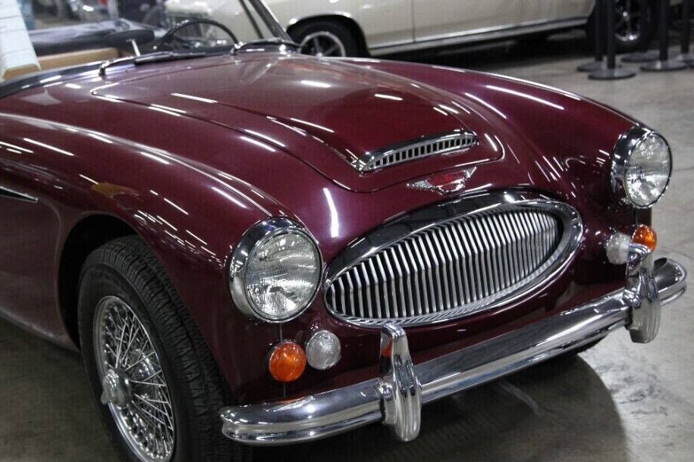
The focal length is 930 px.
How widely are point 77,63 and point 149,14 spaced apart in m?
0.47

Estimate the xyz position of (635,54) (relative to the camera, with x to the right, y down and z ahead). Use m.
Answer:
(2.53, -1.55, 8.35)

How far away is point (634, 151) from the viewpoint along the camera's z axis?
2512mm

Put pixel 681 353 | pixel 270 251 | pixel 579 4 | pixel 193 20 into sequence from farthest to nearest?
pixel 579 4 > pixel 193 20 > pixel 681 353 > pixel 270 251

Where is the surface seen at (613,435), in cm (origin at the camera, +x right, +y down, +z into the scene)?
(70, 54, 249)

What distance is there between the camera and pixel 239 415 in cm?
189

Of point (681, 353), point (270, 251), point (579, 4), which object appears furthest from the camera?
point (579, 4)

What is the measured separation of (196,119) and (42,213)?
0.48 meters

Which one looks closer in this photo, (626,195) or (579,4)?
(626,195)

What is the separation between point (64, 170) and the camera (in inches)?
89.8

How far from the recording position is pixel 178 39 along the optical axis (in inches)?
137

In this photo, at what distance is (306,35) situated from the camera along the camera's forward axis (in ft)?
24.7

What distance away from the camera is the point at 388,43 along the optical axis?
25.8 feet

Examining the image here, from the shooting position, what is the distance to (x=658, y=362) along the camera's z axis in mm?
2872

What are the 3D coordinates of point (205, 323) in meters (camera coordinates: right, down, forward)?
(-0.30, 0.19, 1.93)

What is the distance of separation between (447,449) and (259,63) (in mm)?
1478

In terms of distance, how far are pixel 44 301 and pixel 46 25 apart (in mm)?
1789

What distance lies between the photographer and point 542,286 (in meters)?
2.32

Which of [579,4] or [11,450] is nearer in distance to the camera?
[11,450]

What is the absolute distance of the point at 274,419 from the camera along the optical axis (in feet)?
6.13

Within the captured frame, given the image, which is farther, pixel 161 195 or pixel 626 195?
pixel 626 195

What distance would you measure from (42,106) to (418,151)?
122 cm

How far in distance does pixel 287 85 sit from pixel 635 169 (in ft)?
3.36
